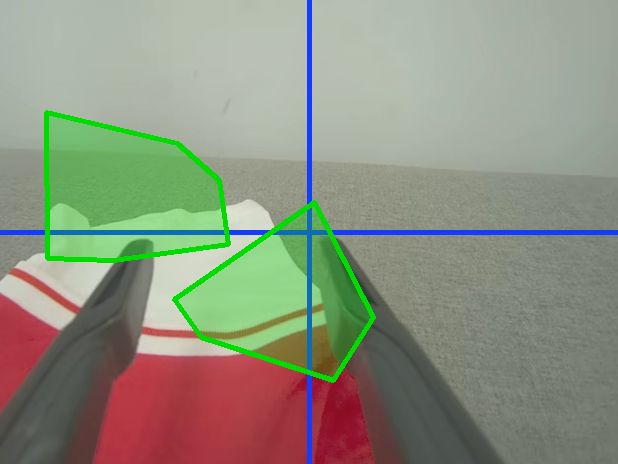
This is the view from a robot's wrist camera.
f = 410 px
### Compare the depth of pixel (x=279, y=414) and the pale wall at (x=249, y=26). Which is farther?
pale wall at (x=249, y=26)

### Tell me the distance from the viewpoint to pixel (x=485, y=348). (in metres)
0.176

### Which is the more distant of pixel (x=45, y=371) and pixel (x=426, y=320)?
pixel (x=426, y=320)

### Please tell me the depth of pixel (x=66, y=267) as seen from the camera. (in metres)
0.184

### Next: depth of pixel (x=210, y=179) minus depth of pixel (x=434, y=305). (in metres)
0.103

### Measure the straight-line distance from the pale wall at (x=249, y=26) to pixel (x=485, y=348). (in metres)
0.374

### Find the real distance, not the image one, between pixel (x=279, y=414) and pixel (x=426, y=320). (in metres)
0.084

